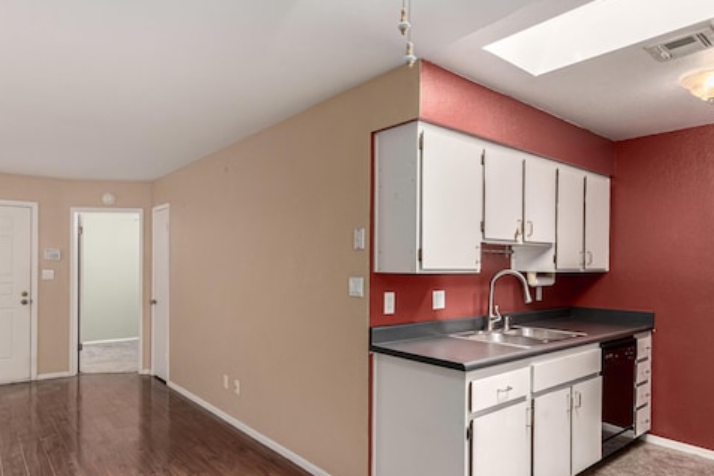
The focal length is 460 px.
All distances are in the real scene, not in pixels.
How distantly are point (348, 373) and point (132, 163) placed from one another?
3.42 metres

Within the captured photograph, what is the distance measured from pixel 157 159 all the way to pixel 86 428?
101 inches

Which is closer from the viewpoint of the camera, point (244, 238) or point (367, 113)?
point (367, 113)

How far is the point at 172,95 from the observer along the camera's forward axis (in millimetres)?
2843

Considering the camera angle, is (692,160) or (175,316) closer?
(692,160)

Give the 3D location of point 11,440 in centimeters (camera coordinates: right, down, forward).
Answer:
(-269, 157, 326)

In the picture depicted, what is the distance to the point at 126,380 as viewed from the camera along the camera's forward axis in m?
5.13

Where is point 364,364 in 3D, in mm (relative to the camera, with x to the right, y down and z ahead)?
(38, 728, 2586)

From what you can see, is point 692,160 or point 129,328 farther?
point 129,328

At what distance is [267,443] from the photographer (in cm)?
330

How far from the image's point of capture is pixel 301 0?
1.89 meters

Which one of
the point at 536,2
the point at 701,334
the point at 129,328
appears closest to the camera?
the point at 536,2

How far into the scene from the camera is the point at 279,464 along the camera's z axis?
3007 mm

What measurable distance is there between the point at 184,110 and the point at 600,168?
10.7 feet

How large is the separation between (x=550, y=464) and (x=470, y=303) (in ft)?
3.48

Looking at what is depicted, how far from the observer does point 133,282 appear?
7861mm

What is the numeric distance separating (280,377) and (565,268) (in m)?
2.23

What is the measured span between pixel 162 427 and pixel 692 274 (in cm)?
435

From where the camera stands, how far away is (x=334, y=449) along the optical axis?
2.74 metres

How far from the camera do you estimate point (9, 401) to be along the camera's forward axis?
4.23 m

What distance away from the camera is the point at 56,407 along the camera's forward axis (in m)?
4.09

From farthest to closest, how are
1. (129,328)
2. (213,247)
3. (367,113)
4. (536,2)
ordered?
(129,328), (213,247), (367,113), (536,2)

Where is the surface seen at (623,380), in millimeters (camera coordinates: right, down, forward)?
(1880, 1023, 3342)
